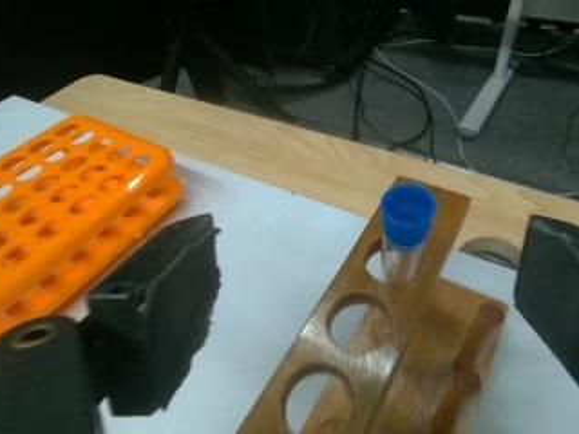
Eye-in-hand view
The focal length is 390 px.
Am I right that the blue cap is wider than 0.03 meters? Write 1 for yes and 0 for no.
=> 0
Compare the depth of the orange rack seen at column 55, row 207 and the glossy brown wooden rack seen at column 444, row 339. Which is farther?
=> The orange rack is the farther one.
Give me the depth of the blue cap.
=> About 0.121 meters.
